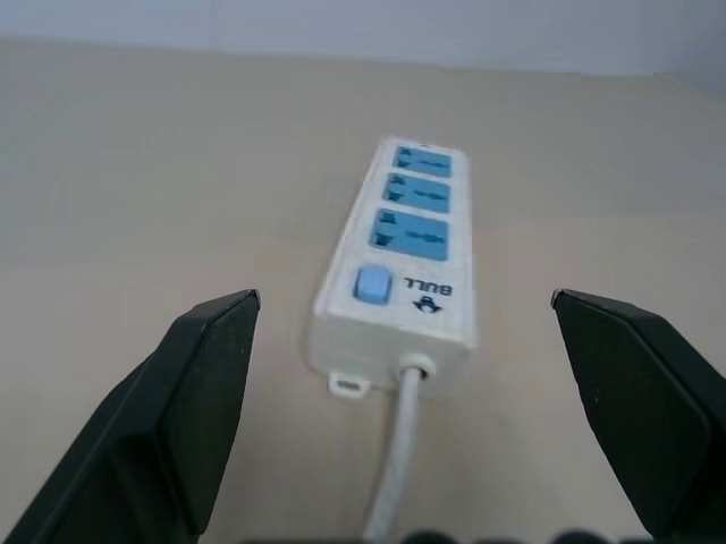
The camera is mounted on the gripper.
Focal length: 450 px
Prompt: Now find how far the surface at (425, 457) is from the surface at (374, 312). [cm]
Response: 5.3 centimetres.

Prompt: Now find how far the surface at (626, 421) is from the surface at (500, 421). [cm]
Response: 9.6 centimetres.

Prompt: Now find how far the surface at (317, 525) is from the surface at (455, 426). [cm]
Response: 6.0 centimetres.

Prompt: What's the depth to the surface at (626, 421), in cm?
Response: 7.4 centimetres.

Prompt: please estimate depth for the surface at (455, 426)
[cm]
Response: 16.3 centimetres.

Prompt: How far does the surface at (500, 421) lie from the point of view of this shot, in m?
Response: 0.166 metres.

